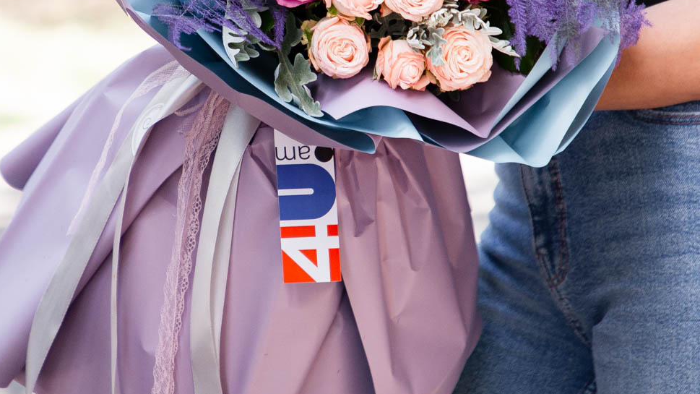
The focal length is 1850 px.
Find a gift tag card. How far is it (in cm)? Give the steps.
Pixel: (308, 211)
Edge pixels: (300, 142), (315, 281)
Apparent size = sqrt((315 - 300)^2 + (281 - 142)^2) = 140 px
Actual size ≈ 10.6 cm
Depth = focal length * actual size / apparent size = 1850 * 10.6 / 140 = 140.1 cm
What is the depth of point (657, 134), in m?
1.49
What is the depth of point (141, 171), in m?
1.47
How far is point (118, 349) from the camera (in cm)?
146.1
